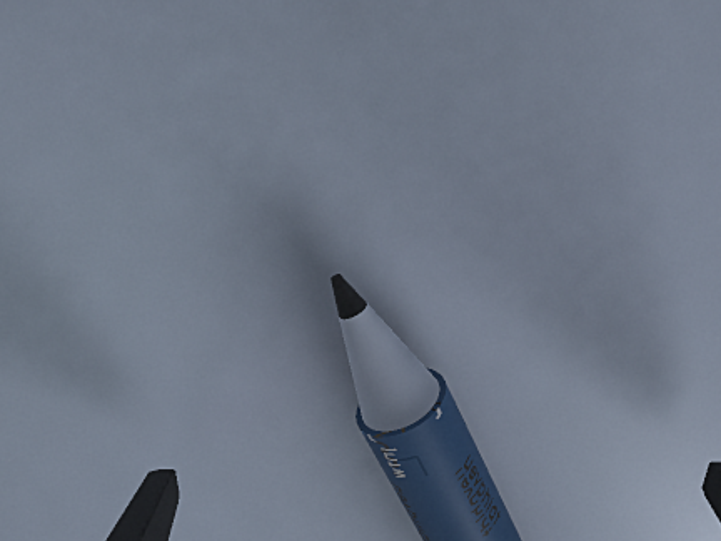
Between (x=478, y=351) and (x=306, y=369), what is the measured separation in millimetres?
34

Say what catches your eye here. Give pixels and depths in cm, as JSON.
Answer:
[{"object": "marker", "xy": [426, 449], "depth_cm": 10.2}]

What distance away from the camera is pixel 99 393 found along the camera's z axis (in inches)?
4.66

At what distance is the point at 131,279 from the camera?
10.8cm

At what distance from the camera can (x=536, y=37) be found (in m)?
0.092

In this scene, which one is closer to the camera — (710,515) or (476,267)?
(476,267)

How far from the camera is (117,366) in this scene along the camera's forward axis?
4.56 inches

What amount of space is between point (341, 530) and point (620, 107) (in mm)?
105

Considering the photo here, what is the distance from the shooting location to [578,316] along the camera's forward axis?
0.112 meters

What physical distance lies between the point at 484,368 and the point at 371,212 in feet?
0.130

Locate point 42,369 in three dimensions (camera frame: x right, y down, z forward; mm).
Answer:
(-63, 20, 116)

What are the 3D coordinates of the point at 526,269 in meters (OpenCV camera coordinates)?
(0.031, 0.000, 0.108)

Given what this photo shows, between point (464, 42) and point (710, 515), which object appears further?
point (710, 515)

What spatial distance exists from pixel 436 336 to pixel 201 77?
63 mm

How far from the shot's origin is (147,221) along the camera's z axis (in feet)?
0.340

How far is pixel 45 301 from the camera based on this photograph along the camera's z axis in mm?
110

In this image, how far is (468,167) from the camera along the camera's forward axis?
0.100 metres
